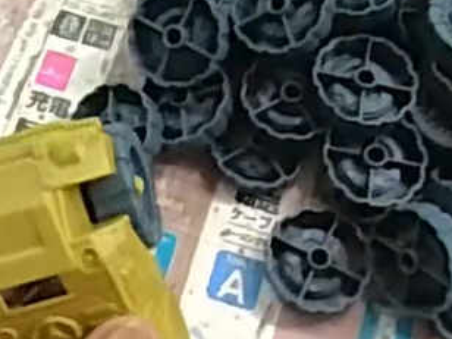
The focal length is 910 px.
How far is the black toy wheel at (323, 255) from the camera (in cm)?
34.9
